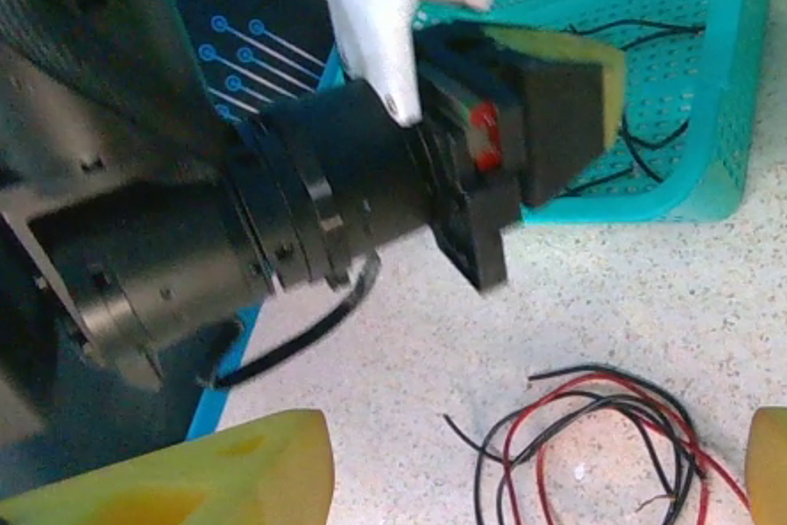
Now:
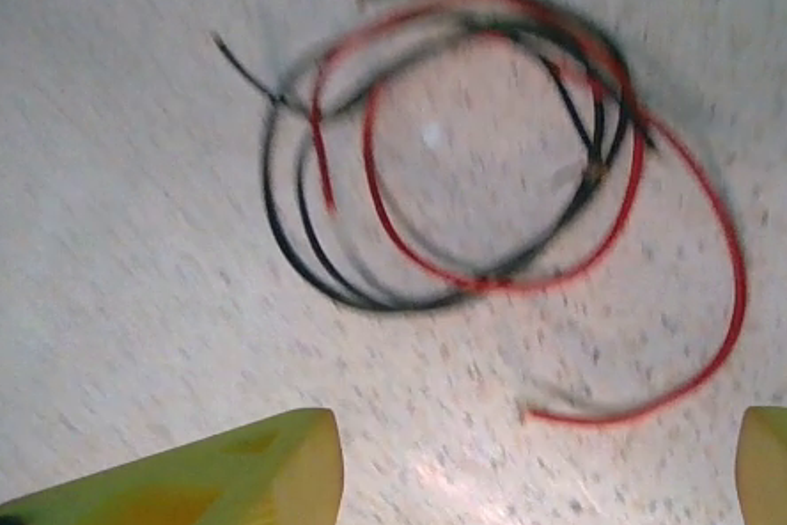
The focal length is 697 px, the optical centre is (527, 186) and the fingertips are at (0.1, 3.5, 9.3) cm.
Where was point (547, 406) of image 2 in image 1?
out of view
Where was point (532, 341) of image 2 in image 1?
out of view
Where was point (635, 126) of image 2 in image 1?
[700, 463]
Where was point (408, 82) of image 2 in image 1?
[562, 436]
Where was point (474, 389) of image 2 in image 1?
out of view
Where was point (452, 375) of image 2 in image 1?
out of view
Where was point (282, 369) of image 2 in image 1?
out of view
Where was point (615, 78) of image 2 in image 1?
[684, 431]
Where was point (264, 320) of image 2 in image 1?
out of view
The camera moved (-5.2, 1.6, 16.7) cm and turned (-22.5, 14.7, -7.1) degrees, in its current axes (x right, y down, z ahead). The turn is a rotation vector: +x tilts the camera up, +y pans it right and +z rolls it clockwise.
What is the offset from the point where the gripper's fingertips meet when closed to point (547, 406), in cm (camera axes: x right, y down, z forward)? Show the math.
In image 1: out of view, so can't triangulate
Depth ≈ 22.8 cm
Right of the camera = (x - centre x) * depth / focal length = (547 - 527) * 22.8 / 697 = 0.7 cm
Down from the camera = (y - centre y) * depth / focal length = (406 - 186) * 22.8 / 697 = 7.2 cm
Offset = (right, down, depth) - fingertips = (0.7, 7.2, 22.8) - (0.1, 3.5, 9.3) = (0.6, 3.7, 13.5) cm
If I closed now, would that point be between the fingertips? no
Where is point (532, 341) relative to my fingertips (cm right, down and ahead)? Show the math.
In image 1: out of view, so can't triangulate
Depth ≈ 23.3 cm
Right of the camera = (x - centre x) * depth / focal length = (532 - 527) * 23.3 / 697 = 0.2 cm
Down from the camera = (y - centre y) * depth / focal length = (341 - 186) * 23.3 / 697 = 5.2 cm
Offset = (right, down, depth) - fingertips = (0.2, 5.2, 23.3) - (0.1, 3.5, 9.3) = (0.1, 1.7, 14.0) cm
If I closed now, would that point be between the fingertips? no
